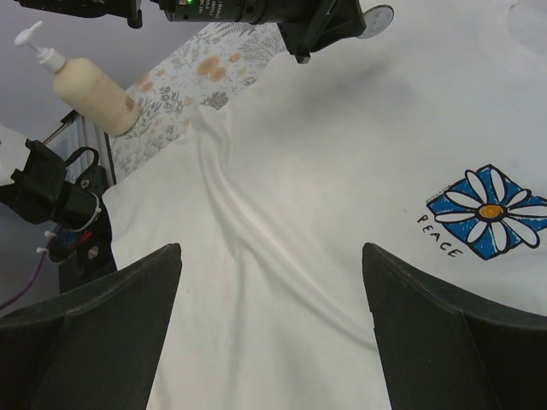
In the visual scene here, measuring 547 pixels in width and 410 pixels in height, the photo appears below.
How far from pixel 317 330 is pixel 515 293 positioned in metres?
0.155

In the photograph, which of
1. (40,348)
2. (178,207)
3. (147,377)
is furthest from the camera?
(178,207)

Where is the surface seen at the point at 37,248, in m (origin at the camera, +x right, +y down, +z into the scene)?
(-0.400, 0.068, 0.561)

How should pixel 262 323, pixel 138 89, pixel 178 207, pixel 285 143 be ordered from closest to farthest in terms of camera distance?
1. pixel 262 323
2. pixel 285 143
3. pixel 178 207
4. pixel 138 89

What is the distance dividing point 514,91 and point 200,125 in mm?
389

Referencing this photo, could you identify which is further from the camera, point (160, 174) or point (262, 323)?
point (160, 174)

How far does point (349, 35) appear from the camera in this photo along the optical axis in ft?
1.083

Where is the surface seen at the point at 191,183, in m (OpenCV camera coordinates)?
(-0.113, -0.035, 0.457)

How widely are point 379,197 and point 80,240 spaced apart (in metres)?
0.435

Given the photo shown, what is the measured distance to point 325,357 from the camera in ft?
0.939

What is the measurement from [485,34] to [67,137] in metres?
0.736

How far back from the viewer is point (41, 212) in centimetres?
44.2

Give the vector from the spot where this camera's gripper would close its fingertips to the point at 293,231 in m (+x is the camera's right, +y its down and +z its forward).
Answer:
(0.022, 0.005, 0.205)

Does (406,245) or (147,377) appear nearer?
(147,377)

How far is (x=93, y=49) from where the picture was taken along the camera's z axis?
2.118 feet

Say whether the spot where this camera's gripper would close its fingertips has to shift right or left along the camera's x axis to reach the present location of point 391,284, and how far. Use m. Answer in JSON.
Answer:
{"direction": "right", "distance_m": 0.041}

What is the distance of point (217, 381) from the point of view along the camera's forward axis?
319 mm

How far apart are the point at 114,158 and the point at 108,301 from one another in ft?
1.819

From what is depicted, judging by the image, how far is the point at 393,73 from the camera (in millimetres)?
391

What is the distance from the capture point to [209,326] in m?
0.349

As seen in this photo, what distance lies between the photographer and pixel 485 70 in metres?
0.341

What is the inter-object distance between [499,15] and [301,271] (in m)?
0.352

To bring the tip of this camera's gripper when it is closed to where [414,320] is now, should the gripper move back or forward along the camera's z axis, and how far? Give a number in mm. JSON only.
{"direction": "back", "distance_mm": 56}

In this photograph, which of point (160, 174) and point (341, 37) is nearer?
point (341, 37)

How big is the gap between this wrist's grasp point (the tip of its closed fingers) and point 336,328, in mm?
175

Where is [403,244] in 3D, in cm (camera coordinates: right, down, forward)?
(11.7, 3.2, 30.0)

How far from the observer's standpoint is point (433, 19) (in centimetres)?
40.2
